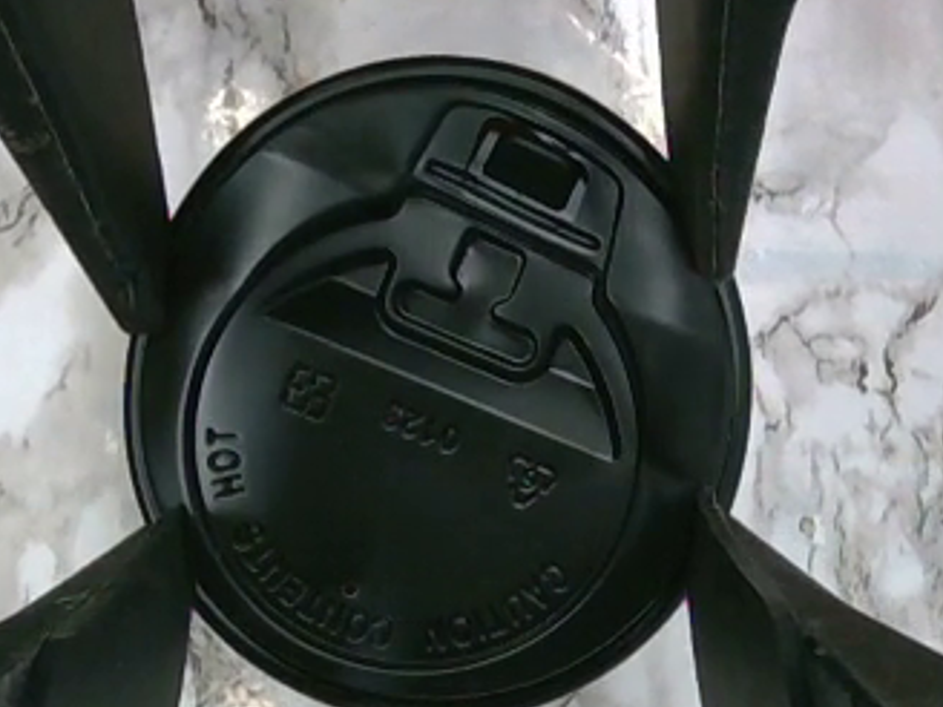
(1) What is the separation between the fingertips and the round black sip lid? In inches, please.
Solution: 0.8
